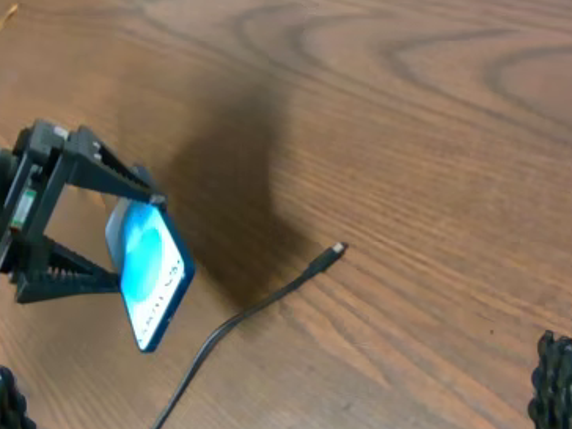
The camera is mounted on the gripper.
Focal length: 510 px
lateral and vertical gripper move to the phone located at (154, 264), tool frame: Left 8 cm; down 10 cm.
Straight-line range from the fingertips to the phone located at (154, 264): 27 cm.
